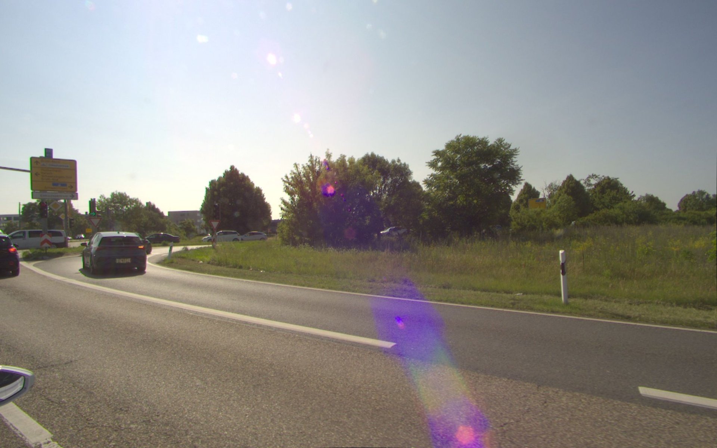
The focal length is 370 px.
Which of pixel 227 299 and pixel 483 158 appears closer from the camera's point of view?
pixel 227 299

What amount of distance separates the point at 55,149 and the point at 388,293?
28.5 m

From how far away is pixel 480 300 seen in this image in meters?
8.33

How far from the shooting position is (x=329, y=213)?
27046 millimetres

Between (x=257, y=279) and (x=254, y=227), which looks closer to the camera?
(x=257, y=279)

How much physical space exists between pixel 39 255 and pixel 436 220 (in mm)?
26915

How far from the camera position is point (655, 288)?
30.6ft

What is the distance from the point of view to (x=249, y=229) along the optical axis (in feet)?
172

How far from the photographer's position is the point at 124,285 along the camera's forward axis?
1054 cm

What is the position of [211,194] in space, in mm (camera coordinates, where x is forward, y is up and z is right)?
(51861, 4984, -20869)

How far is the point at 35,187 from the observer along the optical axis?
25.2 m

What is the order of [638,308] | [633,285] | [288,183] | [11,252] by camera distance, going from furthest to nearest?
[288,183] → [11,252] → [633,285] → [638,308]

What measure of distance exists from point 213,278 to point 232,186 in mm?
41248

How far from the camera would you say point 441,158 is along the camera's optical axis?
106 ft

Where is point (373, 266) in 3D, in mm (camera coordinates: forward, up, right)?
(12765, -1171, 493)

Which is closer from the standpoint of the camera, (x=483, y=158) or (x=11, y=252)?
(x=11, y=252)

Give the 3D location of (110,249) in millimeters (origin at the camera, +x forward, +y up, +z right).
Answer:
(13512, -652, -9146)

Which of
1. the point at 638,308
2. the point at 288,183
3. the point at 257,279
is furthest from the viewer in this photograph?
the point at 288,183

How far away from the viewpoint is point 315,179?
92.9ft

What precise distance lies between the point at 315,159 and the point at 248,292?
19.4 meters

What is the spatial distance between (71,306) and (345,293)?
5824mm

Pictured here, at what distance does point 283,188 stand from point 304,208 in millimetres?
2158

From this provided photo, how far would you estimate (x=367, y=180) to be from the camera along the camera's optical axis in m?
26.7
